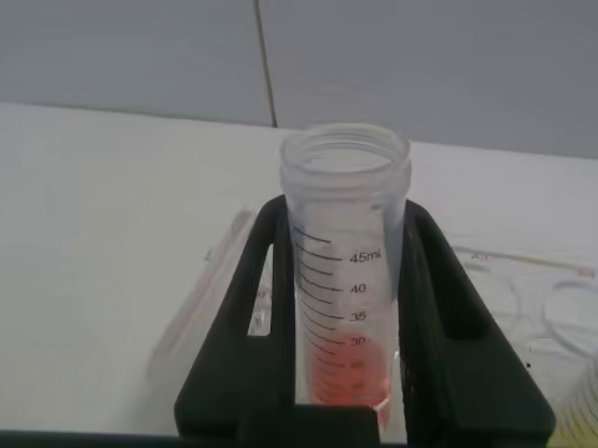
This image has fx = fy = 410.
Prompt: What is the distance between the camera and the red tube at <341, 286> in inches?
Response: Around 4.5 inches.

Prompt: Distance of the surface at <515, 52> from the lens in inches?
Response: Around 10.3 inches.

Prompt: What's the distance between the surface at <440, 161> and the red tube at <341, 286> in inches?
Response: Around 8.8 inches.

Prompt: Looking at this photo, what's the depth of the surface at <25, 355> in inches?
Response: Around 8.7 inches.

